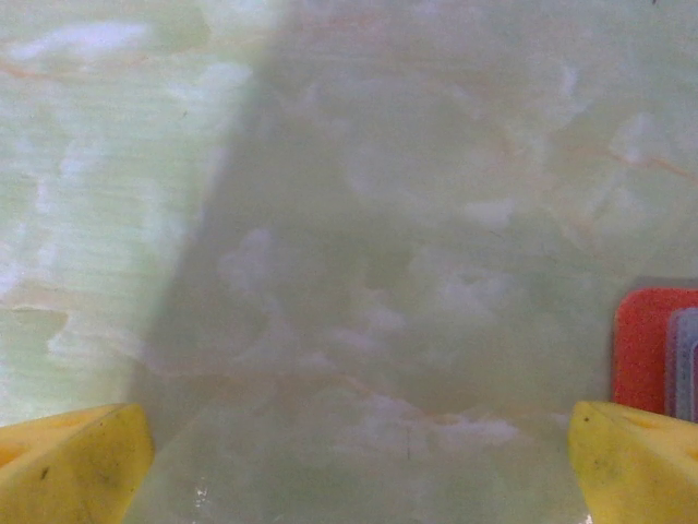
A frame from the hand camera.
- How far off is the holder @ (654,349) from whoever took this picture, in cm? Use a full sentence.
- The camera sees the holder @ (654,349) at a depth of 9.5cm.
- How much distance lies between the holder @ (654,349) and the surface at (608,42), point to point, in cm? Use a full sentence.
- The real-world distance between the holder @ (654,349) and the surface at (608,42) is approximately 7.2cm.
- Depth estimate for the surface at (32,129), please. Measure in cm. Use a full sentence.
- From the lens, the surface at (32,129) is about 9.4cm away.
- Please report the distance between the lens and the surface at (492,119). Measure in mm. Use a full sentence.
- In camera coordinates, the surface at (492,119) has a depth of 98mm.
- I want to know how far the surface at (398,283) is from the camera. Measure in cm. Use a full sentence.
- Seen from the camera, the surface at (398,283) lies at a depth of 9.6cm.
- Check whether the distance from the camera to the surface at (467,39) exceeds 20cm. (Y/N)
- N
